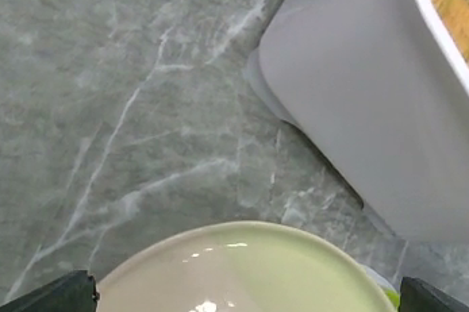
Which horizontal direction, as seen in the wrist camera image, should the woven plate at column 465, row 16 be moved so it's aligned with the gripper?

Left.

After the gripper moves 600 mm in its pointing direction, are the fingertips beyond the point level with the woven plate at column 465, row 16?

Yes.

